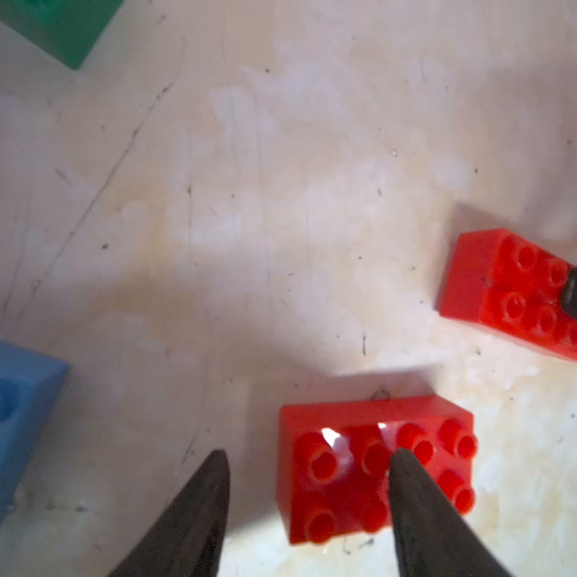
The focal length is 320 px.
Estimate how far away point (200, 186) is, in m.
0.098
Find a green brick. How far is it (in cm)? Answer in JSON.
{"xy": [63, 25], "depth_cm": 7.6}
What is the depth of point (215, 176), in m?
0.099
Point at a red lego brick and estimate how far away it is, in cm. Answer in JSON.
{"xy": [506, 279], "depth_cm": 11.0}
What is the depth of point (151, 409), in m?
0.096
